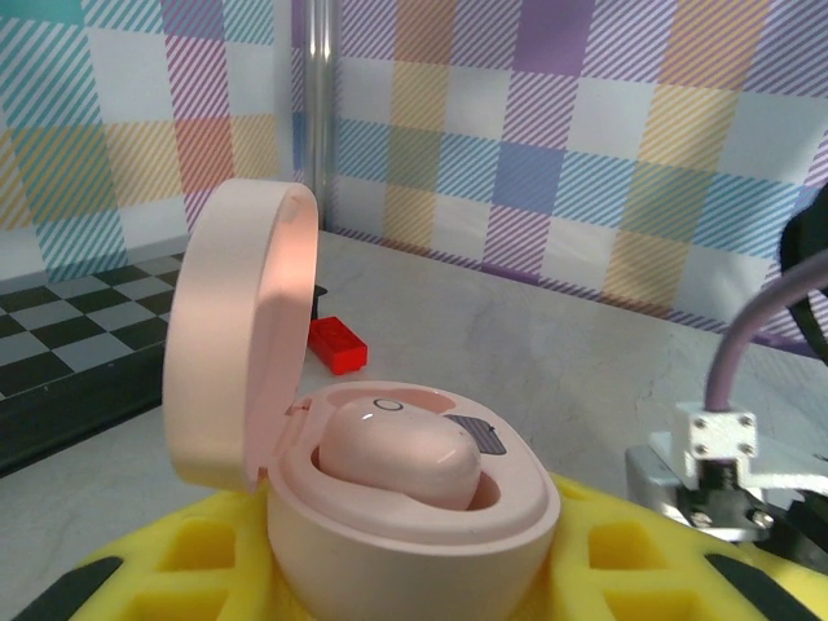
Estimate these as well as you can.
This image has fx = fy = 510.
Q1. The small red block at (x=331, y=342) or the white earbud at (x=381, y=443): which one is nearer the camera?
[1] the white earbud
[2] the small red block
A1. 1

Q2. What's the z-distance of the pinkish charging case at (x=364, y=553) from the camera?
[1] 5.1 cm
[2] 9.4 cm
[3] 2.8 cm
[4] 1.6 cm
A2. 1

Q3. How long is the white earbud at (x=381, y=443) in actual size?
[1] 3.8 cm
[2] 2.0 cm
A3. 2

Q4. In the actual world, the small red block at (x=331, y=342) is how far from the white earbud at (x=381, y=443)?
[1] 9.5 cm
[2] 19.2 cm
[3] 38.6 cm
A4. 3

